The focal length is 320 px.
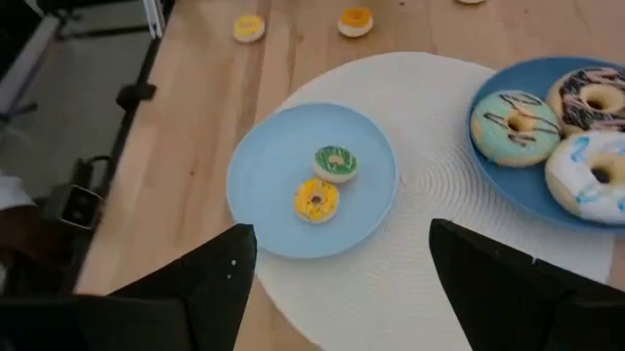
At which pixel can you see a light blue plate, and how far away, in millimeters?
(264,204), 349 millimeters

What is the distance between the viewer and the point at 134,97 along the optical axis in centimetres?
46.6

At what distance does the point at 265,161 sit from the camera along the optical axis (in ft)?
1.216

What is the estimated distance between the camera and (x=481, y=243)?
3.28 inches

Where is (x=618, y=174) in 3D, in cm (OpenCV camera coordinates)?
(26.2, -0.3, 26.8)

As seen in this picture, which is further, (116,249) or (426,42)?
(426,42)

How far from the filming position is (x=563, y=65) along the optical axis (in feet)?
1.096

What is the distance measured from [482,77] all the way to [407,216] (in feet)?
0.670

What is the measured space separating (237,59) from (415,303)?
40.1cm

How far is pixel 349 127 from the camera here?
0.369 m

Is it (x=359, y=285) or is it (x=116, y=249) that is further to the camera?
(x=116, y=249)

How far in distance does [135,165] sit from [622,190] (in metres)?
0.517

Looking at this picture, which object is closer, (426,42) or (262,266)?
(262,266)

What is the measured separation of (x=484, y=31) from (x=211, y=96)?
0.381 m

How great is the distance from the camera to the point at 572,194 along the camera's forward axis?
27.0 cm

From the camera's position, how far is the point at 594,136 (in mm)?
280

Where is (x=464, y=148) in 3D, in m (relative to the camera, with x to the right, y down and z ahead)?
(0.165, -0.031, 0.344)

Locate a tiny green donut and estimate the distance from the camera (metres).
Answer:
(335,163), 0.327 metres

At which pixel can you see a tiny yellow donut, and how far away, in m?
(316, 199), 0.324 m

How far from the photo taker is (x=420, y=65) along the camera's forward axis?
40.5 centimetres
